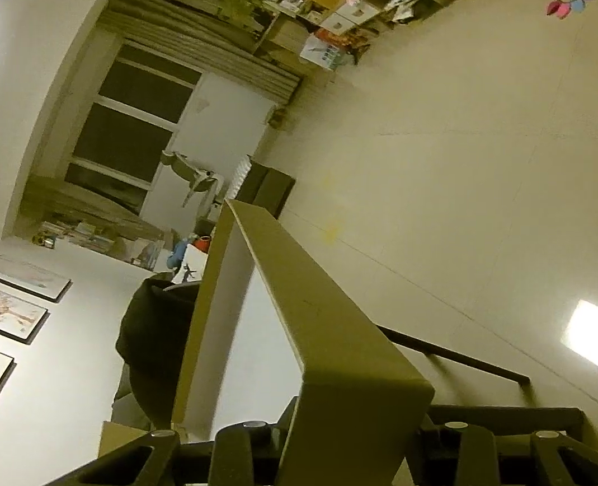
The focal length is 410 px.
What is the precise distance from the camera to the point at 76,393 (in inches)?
74.44

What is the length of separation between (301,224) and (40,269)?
226.0 centimetres

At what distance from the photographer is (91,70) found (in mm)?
4184

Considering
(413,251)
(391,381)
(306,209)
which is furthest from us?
(306,209)

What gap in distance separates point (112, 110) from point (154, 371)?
438.5 centimetres

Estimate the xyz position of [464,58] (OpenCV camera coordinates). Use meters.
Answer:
(0.755, -0.923, 1.781)

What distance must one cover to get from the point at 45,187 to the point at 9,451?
11.590 ft

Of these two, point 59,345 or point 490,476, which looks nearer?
point 490,476

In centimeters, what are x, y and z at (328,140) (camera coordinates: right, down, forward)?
(19.6, -74.7, 297.8)

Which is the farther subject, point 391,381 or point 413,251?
point 413,251

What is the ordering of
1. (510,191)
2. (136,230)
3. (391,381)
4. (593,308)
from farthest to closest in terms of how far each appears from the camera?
(136,230), (510,191), (593,308), (391,381)

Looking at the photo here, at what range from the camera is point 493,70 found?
1.540 m

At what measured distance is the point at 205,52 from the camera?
4470 mm

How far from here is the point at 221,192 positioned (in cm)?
453.1

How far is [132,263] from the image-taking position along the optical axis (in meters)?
4.260

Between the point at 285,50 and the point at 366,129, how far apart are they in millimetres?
2434

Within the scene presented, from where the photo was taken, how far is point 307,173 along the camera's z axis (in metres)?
3.078

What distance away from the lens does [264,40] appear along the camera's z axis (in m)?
4.161

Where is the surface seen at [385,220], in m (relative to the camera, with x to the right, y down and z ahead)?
(0.388, -0.103, 1.868)

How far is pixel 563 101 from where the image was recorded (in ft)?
3.705

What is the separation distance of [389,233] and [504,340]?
33.01 inches

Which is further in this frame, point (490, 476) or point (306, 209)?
point (306, 209)

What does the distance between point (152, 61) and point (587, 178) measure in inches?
188.09
